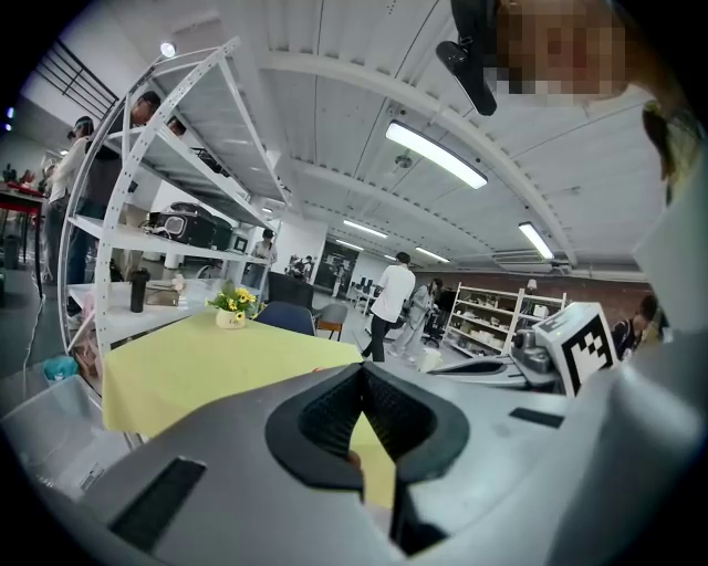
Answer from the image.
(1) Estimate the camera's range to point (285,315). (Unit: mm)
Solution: 1078 mm, roughly.
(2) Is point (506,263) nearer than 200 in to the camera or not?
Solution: yes
